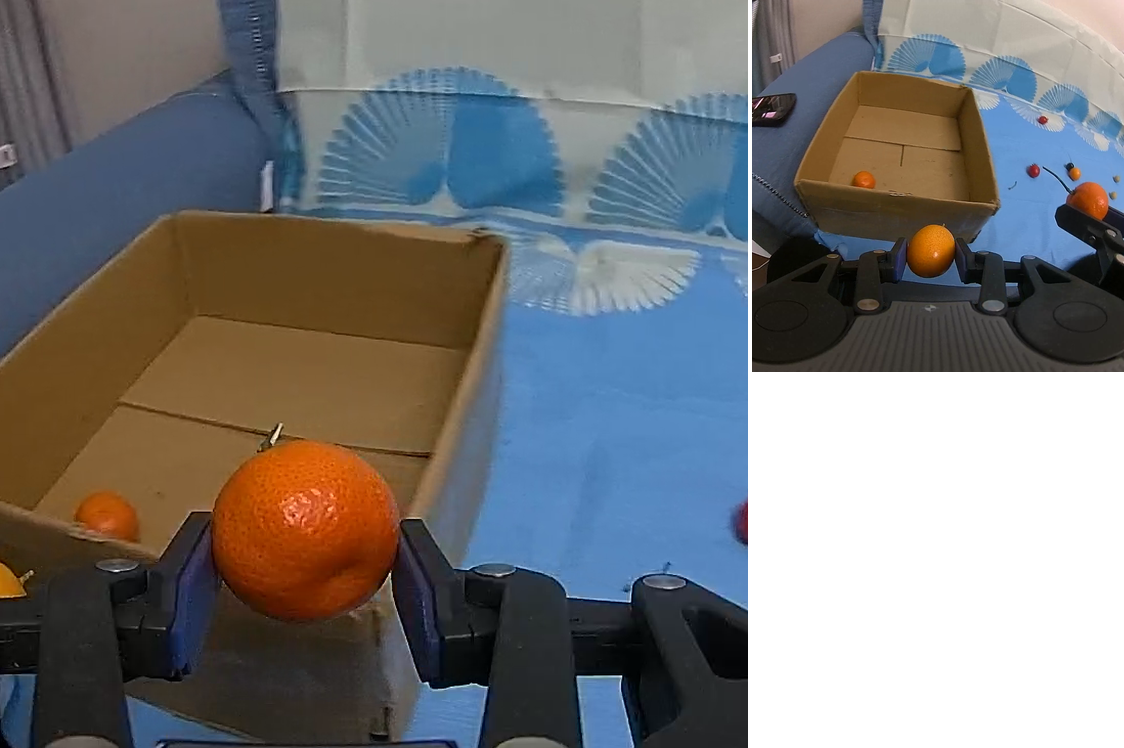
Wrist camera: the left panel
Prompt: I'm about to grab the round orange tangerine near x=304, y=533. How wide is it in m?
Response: Approximately 0.033 m.

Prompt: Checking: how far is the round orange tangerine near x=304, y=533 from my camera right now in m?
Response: Estimated at 0.124 m.

